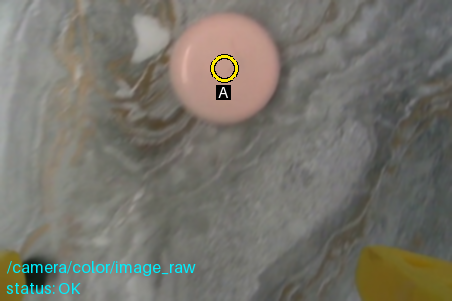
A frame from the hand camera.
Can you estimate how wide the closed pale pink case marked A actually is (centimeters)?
4.9 cm, roughly.
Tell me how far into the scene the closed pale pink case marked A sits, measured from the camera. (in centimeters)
Approximately 14.6 cm.
